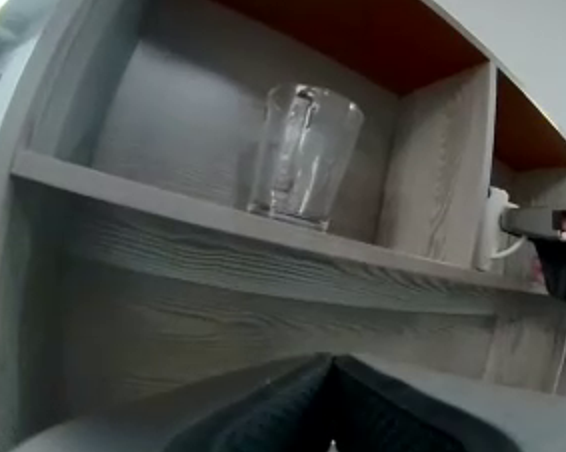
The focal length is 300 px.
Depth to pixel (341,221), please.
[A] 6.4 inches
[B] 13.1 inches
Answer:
[B] 13.1 inches
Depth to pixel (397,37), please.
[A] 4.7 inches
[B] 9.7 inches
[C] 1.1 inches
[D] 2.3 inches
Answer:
[B] 9.7 inches
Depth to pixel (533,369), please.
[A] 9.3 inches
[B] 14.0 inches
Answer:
[B] 14.0 inches
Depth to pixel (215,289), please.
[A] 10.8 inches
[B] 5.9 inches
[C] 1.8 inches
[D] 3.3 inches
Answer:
[A] 10.8 inches
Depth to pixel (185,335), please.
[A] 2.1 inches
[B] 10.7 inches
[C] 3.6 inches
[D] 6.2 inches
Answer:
[B] 10.7 inches
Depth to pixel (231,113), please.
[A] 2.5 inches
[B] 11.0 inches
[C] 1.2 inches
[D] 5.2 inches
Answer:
[B] 11.0 inches
